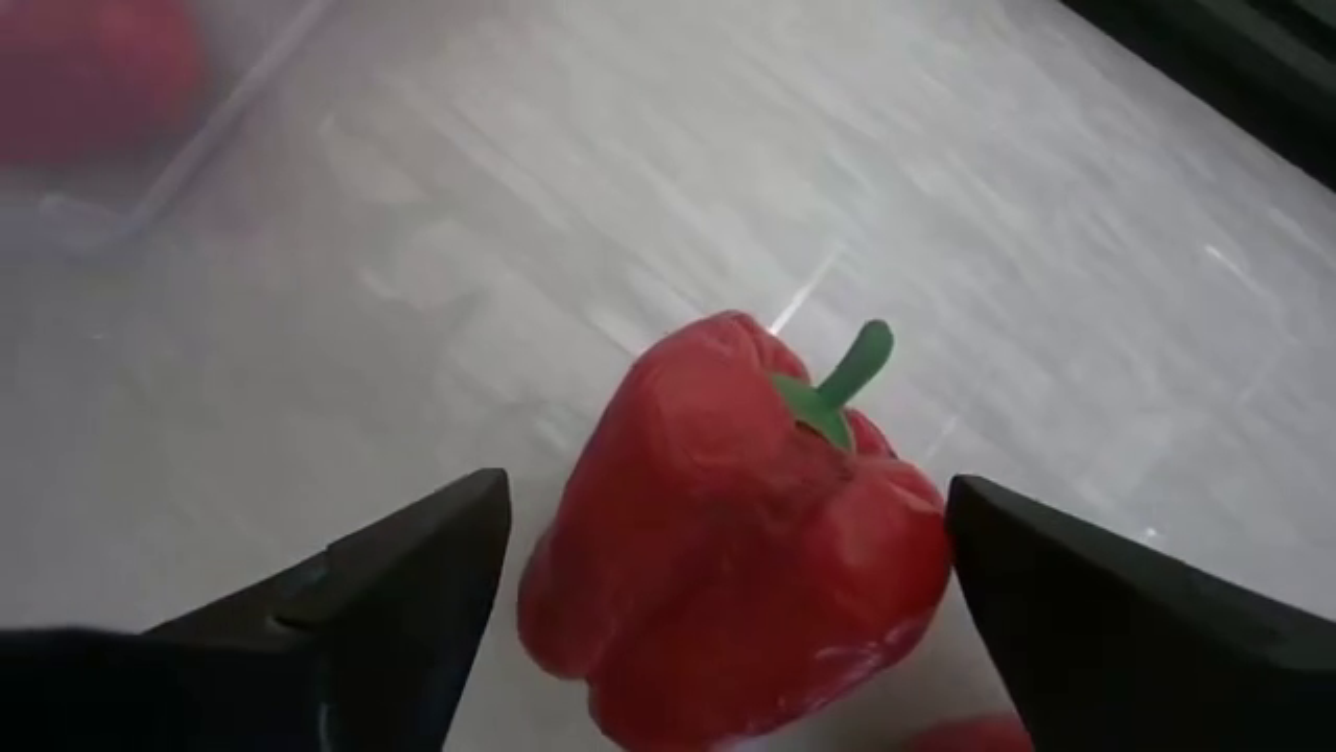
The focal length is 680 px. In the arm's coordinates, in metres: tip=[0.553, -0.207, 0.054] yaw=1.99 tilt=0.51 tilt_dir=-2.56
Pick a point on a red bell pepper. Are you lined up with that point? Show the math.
Red bell pepper: pixel (99, 55)
Going straight down, the gripper lands at: (735, 494)
Error right in the image: about -0.133 m
Error up in the image: about 0.091 m
Image right, in the arm's axes = (cos(yaw), sin(yaw)) = (cos(1.99), sin(1.99)) = (-0.407, 0.913)
Image up, in the arm's axes = (-sin(yaw), cos(yaw)) = (-0.913, -0.407)
Move = error right * image right + error up * image up = -0.133 * (-0.407, 0.913) + 0.091 * (-0.913, -0.407) = (-0.029, -0.158) m
New position = tip + move = (0.553, -0.207) + (-0.029, -0.158) = (0.524, -0.365) m
Length of the move = sqrt((-0.029)^2 + (-0.158)^2) = 0.161 m
Lined up (within 0.02 m)? 0.161 >= 0.02, so no
